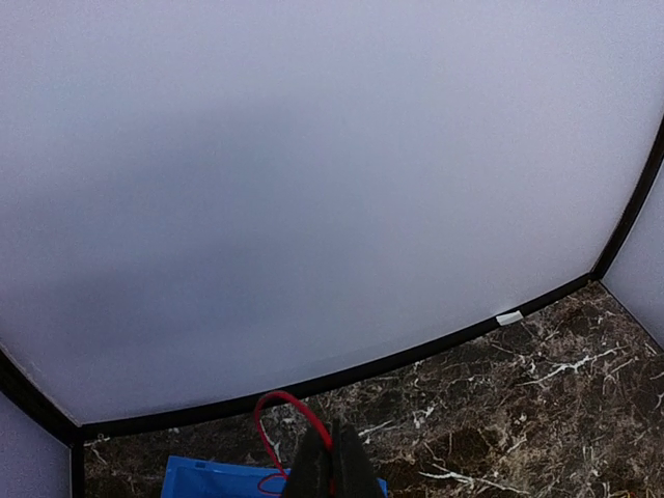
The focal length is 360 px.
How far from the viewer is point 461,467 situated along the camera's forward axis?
404 millimetres

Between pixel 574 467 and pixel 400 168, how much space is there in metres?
0.512

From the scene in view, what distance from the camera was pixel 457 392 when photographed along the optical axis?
0.498 metres

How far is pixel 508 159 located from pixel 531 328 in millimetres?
373

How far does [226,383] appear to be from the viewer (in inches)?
18.62

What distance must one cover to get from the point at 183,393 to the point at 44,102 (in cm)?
41.2

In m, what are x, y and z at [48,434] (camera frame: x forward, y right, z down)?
(0.374, -0.415, 0.277)

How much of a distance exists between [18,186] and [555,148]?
0.613 m

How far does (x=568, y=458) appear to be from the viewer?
15.33 inches

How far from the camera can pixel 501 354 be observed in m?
0.551

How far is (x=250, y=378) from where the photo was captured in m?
0.484

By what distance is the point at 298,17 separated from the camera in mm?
224

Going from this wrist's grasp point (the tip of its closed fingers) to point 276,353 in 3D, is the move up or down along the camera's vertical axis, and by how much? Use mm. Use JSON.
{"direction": "down", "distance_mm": 84}

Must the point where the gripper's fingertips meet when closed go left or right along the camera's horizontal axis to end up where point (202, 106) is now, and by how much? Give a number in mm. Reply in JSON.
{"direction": "left", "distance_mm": 93}

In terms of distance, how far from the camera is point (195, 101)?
0.783ft

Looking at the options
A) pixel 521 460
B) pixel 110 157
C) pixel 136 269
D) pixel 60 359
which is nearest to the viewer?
pixel 110 157

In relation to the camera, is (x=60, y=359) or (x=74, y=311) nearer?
(x=74, y=311)

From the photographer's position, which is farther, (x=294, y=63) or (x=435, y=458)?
(x=435, y=458)

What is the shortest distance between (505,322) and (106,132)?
27.39 inches

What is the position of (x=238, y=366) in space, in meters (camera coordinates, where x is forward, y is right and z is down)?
(0.455, -0.115, 0.157)

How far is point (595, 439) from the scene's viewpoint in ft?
1.328

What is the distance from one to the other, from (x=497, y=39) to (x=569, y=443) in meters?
0.569

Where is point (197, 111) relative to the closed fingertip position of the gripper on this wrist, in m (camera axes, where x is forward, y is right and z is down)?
(0.151, -0.097, -0.159)

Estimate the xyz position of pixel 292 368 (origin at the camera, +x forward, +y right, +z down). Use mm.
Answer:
(499, -46, 172)

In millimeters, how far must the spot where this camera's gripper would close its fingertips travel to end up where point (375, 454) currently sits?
406

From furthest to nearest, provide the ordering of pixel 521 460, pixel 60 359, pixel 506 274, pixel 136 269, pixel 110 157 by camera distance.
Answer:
pixel 506 274, pixel 521 460, pixel 60 359, pixel 136 269, pixel 110 157

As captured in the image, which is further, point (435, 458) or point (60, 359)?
point (435, 458)
